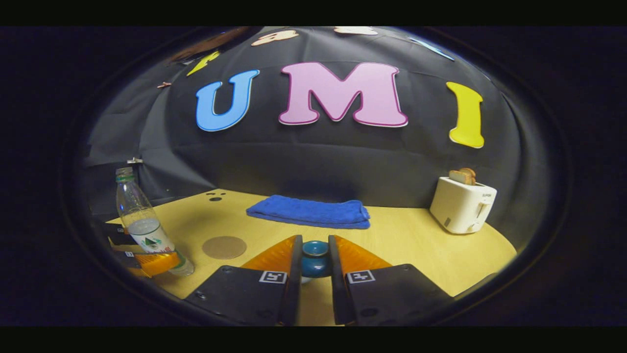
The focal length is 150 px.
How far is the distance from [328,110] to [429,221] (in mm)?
494

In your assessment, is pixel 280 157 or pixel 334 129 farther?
pixel 280 157

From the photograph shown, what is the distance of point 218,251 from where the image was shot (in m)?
0.224

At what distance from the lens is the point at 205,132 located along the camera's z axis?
472 millimetres

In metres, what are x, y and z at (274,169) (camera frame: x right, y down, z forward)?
(-0.139, -0.075, 0.503)

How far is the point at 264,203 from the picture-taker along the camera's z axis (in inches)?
18.47

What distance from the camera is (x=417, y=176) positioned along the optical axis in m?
0.394

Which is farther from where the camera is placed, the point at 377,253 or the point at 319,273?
the point at 377,253

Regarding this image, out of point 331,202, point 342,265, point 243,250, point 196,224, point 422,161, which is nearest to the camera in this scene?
point 342,265

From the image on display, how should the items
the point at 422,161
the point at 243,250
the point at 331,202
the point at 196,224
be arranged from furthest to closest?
the point at 331,202
the point at 422,161
the point at 196,224
the point at 243,250

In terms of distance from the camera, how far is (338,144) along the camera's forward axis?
414 millimetres

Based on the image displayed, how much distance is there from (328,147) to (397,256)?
372 millimetres

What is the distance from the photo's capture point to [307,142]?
432 mm

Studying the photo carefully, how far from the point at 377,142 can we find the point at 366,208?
0.246m

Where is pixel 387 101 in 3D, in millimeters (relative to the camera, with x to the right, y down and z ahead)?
(214, -288, 311)

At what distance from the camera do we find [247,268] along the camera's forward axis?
0.226 ft

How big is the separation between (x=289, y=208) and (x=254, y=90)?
480 millimetres

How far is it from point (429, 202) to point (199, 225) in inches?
30.47

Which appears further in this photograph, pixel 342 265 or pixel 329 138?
pixel 329 138

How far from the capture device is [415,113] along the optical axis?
0.990ft

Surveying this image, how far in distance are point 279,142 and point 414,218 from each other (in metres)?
0.515

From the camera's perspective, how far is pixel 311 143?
431 mm

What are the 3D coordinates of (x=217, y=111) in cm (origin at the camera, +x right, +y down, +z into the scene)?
(-39.1, -35.5, 40.6)
